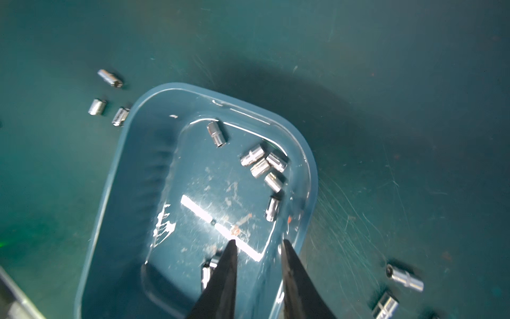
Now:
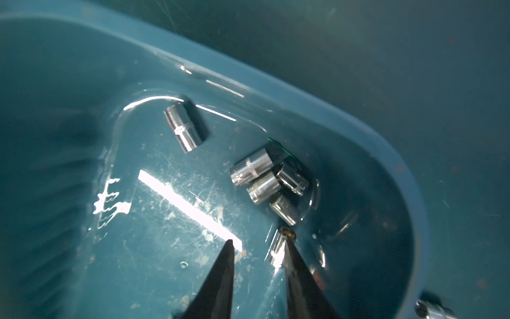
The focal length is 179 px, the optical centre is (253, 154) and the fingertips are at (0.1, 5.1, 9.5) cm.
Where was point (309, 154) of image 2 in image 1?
[285, 146]
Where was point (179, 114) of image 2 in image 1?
[214, 127]
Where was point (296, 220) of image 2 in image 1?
[280, 187]
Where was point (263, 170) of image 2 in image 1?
[259, 157]
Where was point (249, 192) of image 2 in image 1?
[251, 171]
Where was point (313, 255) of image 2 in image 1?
[290, 210]
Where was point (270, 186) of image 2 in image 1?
[263, 166]
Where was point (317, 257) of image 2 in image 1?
[292, 212]
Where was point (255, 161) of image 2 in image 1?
[254, 152]
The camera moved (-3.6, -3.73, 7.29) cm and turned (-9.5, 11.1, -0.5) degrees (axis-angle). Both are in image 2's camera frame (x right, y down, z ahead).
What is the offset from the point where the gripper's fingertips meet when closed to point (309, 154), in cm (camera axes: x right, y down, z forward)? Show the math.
Same point in image 1: (285, 146)
Lens distortion: small
Without the rotation = (285, 146) rotated by (9.5, -11.1, 0.5) degrees = (250, 116)
Shift in x = 250 - 309 = -59 px
Pixels from centre = 250 - 253 = -3 px
Depth = (focal length * move right - pixels from centre * move ahead) / shift = (179 * (-3.6) - (-3) * 7.29) / (-59) = (-644.4 - (-21.87)) / (-59) = -622.53 / (-59) = 10.6 cm
Right of the camera = (x - centre x) * depth / focal length = (309 - 253) * 10.6 / 179 = 3.3 cm
Down from the camera = (y - centre y) * depth / focal length = (154 - 154) * 10.6 / 179 = 0.0 cm
Offset = (right, down, depth) - fingertips = (3.3, 0.0, 10.6) - (0.1, 5.1, 9.5) = (3.2, -5.1, 1.1) cm
Would the fingertips close on that exact spot? no
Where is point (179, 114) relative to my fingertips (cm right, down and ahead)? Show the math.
Same point in image 1: (214, 127)
Lens distortion: small
Without the rotation = (214, 127) rotated by (9.5, -11.1, 0.5) degrees = (173, 92)
Shift in y = 92 - 114 = -22 px
Pixels from centre = 92 - 154 = -62 px
Depth = (focal length * move down - pixels from centre * move ahead) / shift = (179 * (-3.73) - (-62) * 7.29) / (-22) = (-667.67 - (-451.98)) / (-22) = -215.69 / (-22) = 9.8 cm
Right of the camera = (x - centre x) * depth / focal length = (179 - 253) * 9.8 / 179 = -4.1 cm
Down from the camera = (y - centre y) * depth / focal length = (114 - 154) * 9.8 / 179 = -2.2 cm
Offset = (right, down, depth) - fingertips = (-4.1, -2.2, 9.8) - (0.1, 5.1, 9.5) = (-4.2, -7.3, 0.3) cm
Would the fingertips close on that exact spot? no
